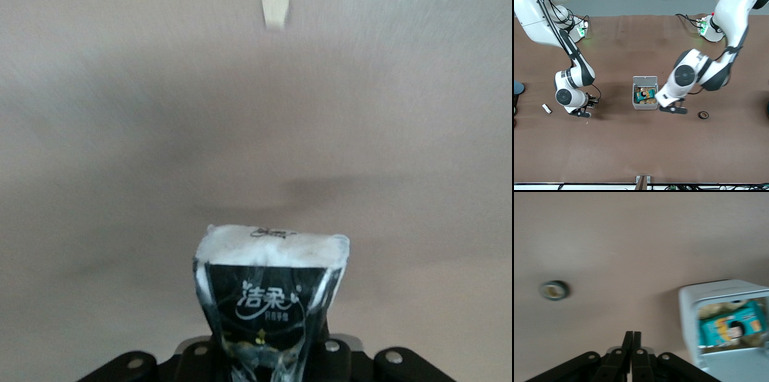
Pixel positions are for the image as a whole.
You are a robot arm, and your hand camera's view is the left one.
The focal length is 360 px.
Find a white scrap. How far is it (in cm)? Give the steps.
Position in the image: (277, 1)
Endpoints: (260, 0), (288, 4)
Span in pixels = sqrt((288 - 260)^2 + (4 - 0)^2) = 28 px
Physical span: about 1.1 cm
Depth = focal length * physical span / span in pixels = 360 * 1.1 / 28 = 14.1 cm
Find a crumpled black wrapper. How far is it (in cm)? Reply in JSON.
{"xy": [269, 289], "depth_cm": 10.3}
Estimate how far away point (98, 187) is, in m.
0.17
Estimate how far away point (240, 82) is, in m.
0.15
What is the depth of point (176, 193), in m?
0.17
